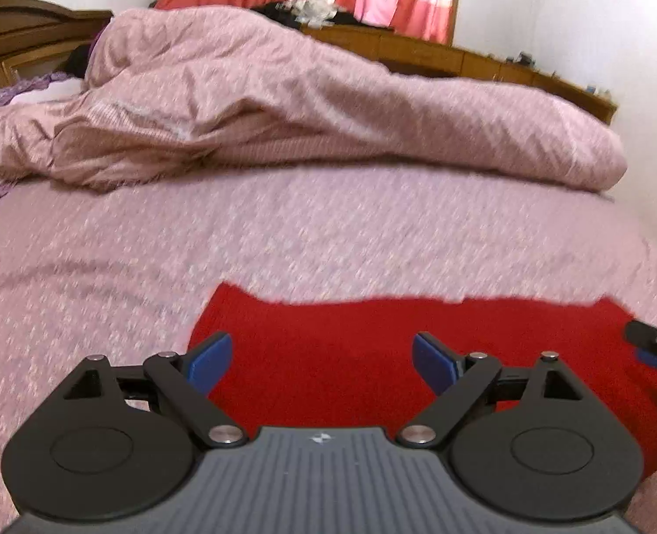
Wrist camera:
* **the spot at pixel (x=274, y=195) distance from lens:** 454 mm
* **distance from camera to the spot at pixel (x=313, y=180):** 497 mm
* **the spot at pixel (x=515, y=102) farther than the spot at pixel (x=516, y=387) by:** 508 mm
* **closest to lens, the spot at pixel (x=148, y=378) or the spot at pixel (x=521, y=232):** the spot at pixel (x=148, y=378)
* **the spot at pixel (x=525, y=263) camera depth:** 378 mm
